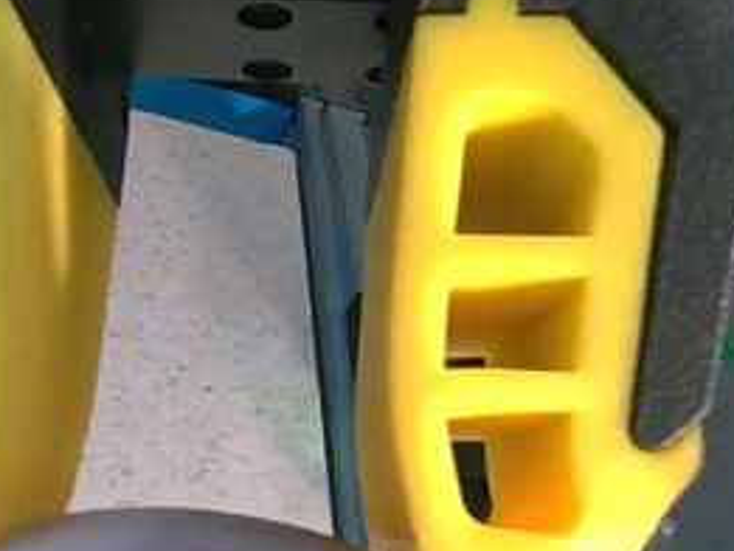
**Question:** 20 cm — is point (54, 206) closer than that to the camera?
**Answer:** yes

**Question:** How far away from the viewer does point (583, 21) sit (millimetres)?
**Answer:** 86 mm

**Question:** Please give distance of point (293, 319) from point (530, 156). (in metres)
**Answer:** 0.445 m

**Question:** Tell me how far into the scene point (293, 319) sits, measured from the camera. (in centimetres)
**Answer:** 53.3 cm

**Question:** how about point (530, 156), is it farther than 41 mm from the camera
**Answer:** yes

